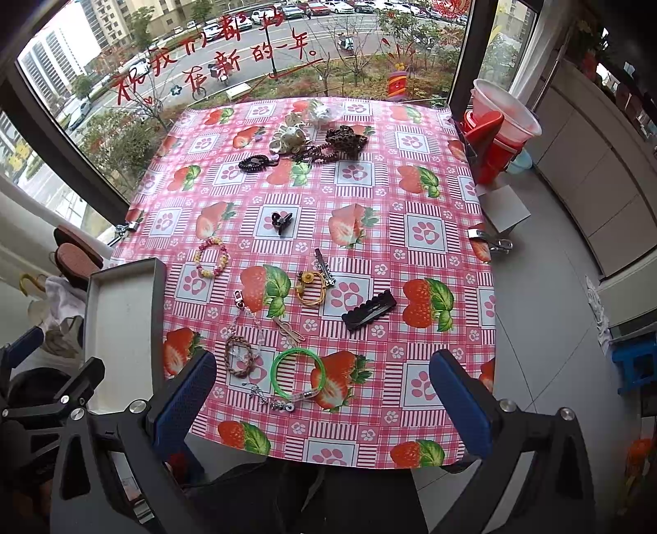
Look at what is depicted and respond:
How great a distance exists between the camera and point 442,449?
289 mm

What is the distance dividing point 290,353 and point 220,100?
0.810 m

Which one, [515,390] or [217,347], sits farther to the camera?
[515,390]

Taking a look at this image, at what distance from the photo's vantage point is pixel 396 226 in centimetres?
41.2

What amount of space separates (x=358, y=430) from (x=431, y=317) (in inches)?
7.83

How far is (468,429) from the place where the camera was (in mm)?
69

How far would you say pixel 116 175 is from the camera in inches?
25.50

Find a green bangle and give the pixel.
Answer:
(298,372)

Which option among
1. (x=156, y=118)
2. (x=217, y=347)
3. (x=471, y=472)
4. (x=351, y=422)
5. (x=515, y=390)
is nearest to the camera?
(x=351, y=422)

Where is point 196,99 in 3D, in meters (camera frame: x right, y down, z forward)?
(-0.400, -0.586, 0.583)

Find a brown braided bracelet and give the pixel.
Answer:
(240,355)

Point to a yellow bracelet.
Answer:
[310, 293]

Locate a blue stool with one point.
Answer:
(636, 366)

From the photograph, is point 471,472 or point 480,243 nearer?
point 480,243

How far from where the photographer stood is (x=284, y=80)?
66.0 centimetres

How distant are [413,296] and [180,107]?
862mm

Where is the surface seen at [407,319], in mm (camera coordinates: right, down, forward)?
(128, 56, 360)

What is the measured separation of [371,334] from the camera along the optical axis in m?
0.357

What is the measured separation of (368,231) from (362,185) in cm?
10.2

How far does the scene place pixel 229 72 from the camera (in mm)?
547

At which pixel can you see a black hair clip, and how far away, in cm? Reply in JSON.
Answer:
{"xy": [368, 309], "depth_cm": 36.5}

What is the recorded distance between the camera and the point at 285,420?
322mm
